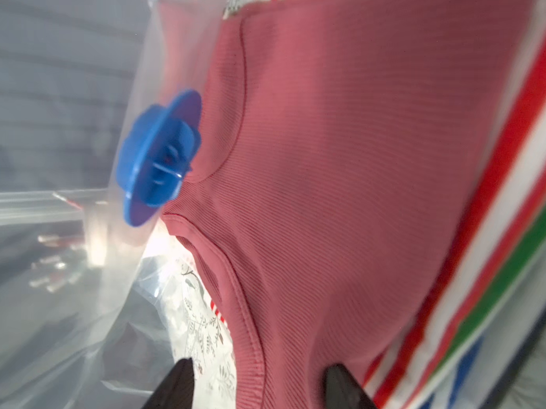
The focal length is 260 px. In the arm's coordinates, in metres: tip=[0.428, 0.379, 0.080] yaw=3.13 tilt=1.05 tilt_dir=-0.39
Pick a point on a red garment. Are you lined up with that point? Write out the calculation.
Red garment: at (352, 93)
Where the gripper would land if lowered vertically: (316, 351)
Offset right in the image ~ 0.005 m
Offset up in the image ~ 0.094 m
Image right, in the arm's axes = (cos(yaw), sin(yaw)) = (cos(3.13), sin(3.13)) = (-1.000, 0.012)
Image up, in the arm's axes = (-sin(yaw), cos(yaw)) = (-0.012, -1.000)
Move = offset right * image right + offset up * image up = 0.005 * (-1.000, 0.012) + 0.094 * (-0.012, -1.000) = (-0.006, -0.094) m
Goal = tip + move = (0.428, 0.379) + (-0.006, -0.094) = (0.422, 0.285) m
Length of the move = sqrt((-0.006)**2 + (-0.094)**2) = 0.094 m
Lined up (within 0.02 m)? 0.094 >= 0.02, so no
